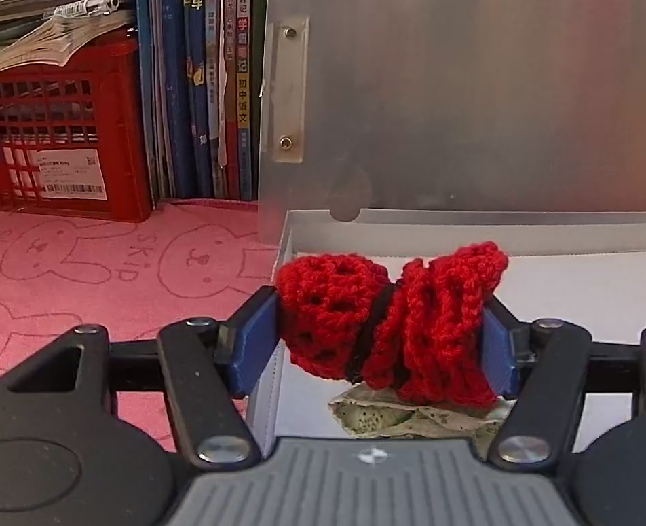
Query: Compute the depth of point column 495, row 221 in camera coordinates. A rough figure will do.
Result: About 13 inches.
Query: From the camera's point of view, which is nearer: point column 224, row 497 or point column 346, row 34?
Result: Pretty sure it's point column 224, row 497.
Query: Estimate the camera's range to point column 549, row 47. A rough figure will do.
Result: The camera is 12 inches from point column 549, row 47.
